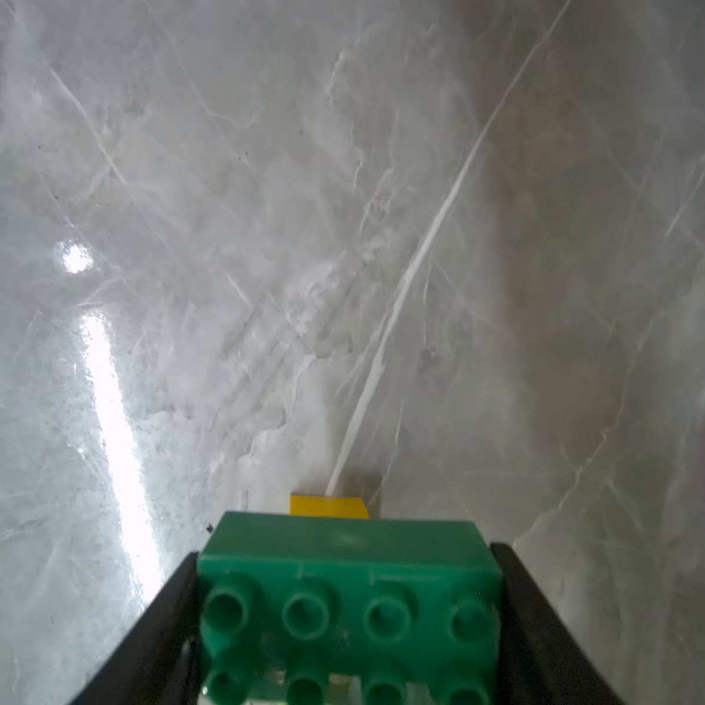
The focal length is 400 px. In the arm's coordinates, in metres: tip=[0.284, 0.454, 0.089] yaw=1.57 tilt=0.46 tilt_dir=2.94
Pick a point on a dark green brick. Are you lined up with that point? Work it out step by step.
Dark green brick: at (346, 587)
Where the gripper would land: (324, 576)
Gap right in the picture ≈ 0.001 m
Gap up in the picture ≈ 0.012 m, after correcting for the viewing angle (in raw pixels, the point is below the landing spot)
Picture right, in the arm's axes = (cos(yaw), sin(yaw)) = (cos(1.57), sin(1.57)) = (0.001, 1.000)
Picture up, in the arm's axes = (-sin(yaw), cos(yaw)) = (-1.000, 0.001)
Move = gap right * picture right + gap up * picture up = 0.001 * (0.001, 1.000) + 0.012 * (-1.000, 0.001) = (-0.012, 0.001) m
Goal = tip + move = (0.284, 0.454) + (-0.012, 0.001) = (0.272, 0.455) m
Distance to move = sqrt((-0.012)^2 + 0.001^2) = 0.012 m
Lined up (within 0.02 m)? 0.012 < 0.02, so yes
